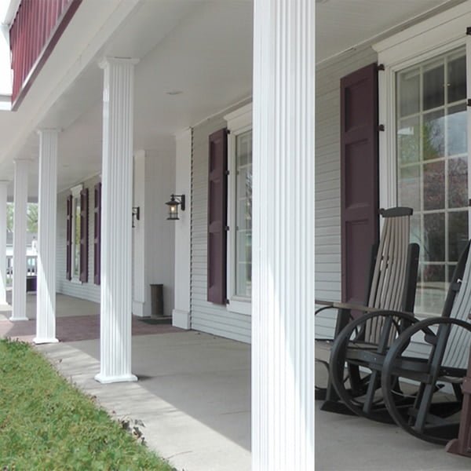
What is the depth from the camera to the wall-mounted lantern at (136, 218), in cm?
991.4
